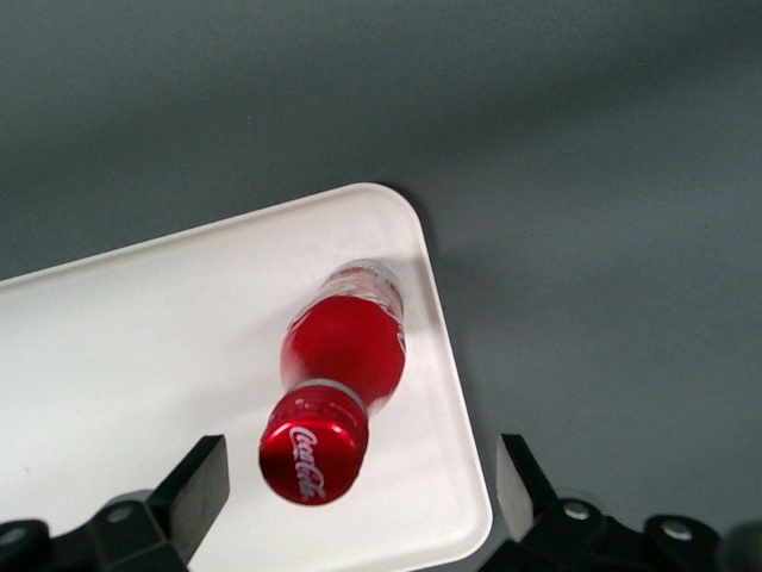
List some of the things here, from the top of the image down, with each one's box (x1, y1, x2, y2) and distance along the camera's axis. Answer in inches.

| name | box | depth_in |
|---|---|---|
| white plastic tray | [0, 184, 492, 572] | 11.7 |
| red Coca-Cola bottle | [260, 260, 405, 505] | 6.5 |

